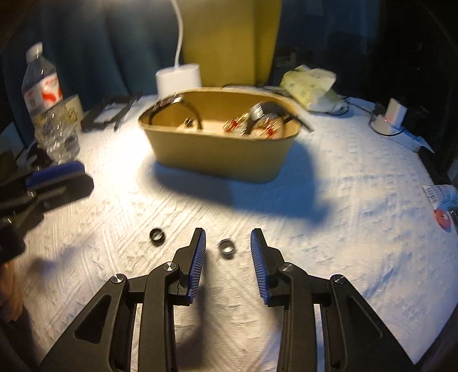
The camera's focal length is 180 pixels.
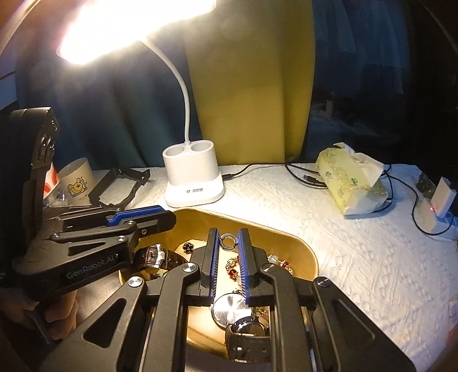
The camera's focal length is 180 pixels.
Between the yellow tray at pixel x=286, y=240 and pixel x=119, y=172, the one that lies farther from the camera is pixel x=119, y=172.
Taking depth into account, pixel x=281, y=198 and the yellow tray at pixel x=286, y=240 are 13.0 cm apart.
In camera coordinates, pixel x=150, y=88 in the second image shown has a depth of 27.5 cm.
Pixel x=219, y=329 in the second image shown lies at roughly 12.3 cm from the camera.
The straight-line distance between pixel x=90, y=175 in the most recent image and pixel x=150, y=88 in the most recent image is 23.4 cm.
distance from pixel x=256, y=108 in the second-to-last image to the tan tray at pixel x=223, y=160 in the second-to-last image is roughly 5.6 cm
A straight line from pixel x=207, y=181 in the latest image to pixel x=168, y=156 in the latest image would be 8.4 cm long.
